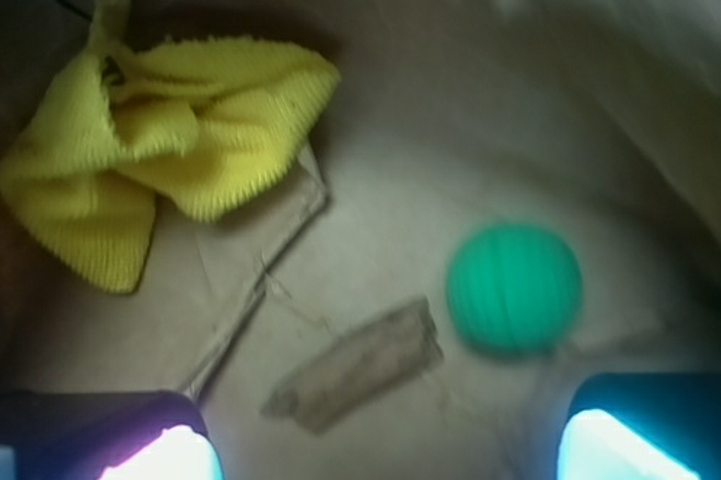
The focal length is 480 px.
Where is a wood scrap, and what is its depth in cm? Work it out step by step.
Position in the image: (353, 365)
Edge pixels: (275, 418), (434, 322)
Size in pixels = sqrt((434 - 275)^2 + (418 - 322)^2) = 186 px
Physical size: about 6.5 cm
Distance = focal length * physical size / size in pixels = 480 * 6.5 / 186 = 16.8 cm
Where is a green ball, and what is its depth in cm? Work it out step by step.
Position in the image: (513, 286)
Edge pixels: (446, 289), (581, 289)
Size in pixels = 581 - 446 = 135 px
Physical size: about 4.4 cm
Distance = focal length * physical size / size in pixels = 480 * 4.4 / 135 = 15.6 cm
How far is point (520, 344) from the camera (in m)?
0.154
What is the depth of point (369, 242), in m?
0.167
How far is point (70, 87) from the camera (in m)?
0.123
